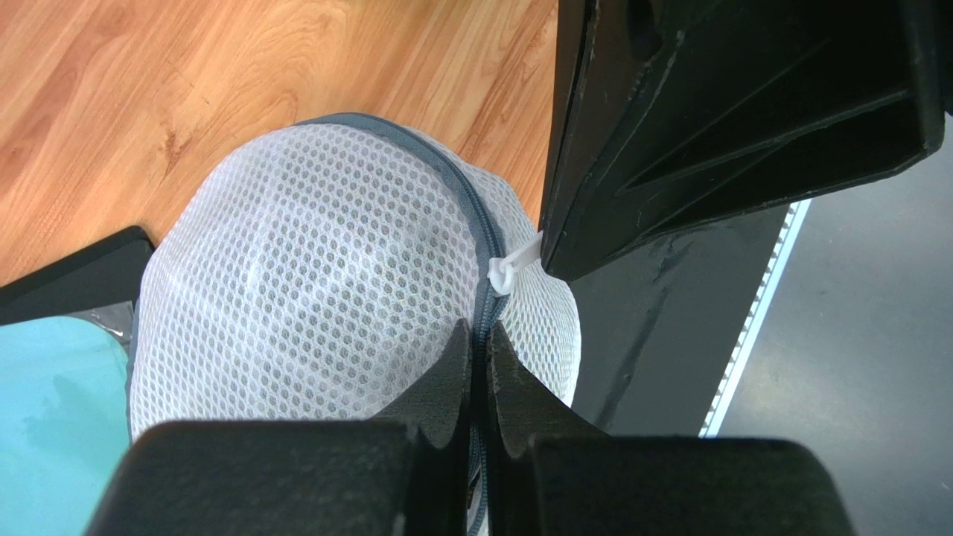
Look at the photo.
How far forward until the jaws are level with the teal shirt-folding board at (64, 426), in millimetres? 10 mm
What's the lateral misalignment of the teal shirt-folding board at (64, 426) relative to the jaws, in millimetres? left 206 mm
